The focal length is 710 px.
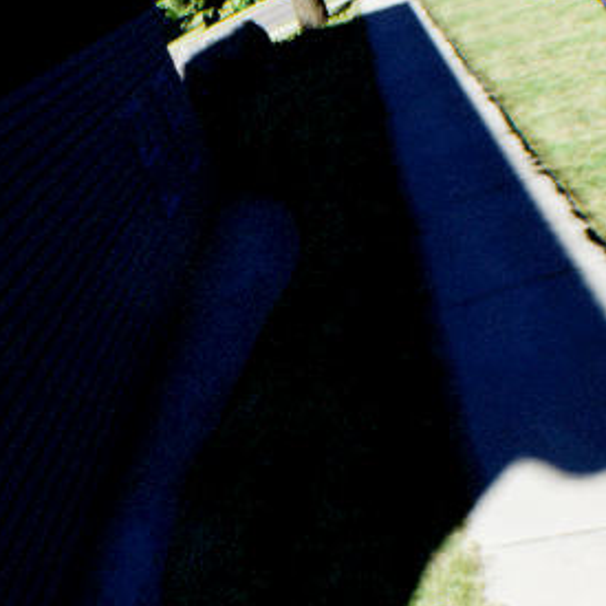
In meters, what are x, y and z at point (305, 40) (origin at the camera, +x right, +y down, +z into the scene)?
(-0.18, -6.72, 19.90)

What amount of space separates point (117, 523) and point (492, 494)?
12.4ft

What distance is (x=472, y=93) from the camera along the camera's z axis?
9.40 m

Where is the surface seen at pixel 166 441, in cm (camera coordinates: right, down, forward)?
(-142, 144, 700)

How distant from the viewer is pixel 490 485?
357 cm

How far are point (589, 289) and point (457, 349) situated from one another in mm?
853

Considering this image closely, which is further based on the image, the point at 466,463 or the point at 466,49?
the point at 466,49

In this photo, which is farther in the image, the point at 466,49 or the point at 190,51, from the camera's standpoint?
the point at 190,51

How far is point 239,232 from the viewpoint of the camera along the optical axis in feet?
38.9

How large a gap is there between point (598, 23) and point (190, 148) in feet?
20.8

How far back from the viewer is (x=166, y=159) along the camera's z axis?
37.1 feet

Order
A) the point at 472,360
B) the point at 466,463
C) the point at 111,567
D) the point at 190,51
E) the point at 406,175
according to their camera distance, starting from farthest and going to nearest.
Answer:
1. the point at 190,51
2. the point at 406,175
3. the point at 111,567
4. the point at 472,360
5. the point at 466,463

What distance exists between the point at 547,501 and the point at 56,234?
17.8ft

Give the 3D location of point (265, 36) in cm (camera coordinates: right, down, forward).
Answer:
(-128, -725, 2085)

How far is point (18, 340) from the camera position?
581 centimetres

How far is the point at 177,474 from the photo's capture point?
6.42 metres

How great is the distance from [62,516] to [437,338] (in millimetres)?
3355

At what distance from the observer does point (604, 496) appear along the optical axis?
3310 mm

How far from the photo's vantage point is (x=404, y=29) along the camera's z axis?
14862 mm

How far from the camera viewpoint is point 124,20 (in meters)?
11.4

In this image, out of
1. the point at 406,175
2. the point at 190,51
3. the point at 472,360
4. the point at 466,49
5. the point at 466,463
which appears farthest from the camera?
the point at 190,51

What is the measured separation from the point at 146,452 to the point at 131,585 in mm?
1822
